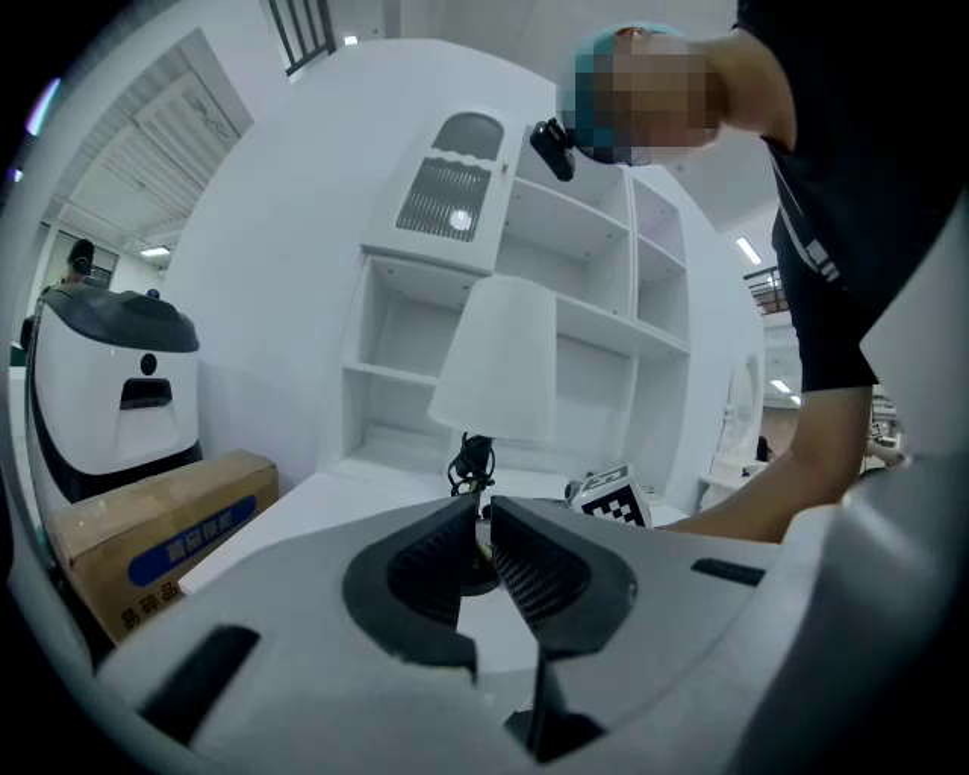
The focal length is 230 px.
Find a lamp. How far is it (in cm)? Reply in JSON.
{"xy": [495, 364], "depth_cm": 21.9}
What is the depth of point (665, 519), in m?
0.484
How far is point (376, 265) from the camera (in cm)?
45.3
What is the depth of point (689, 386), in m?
0.594
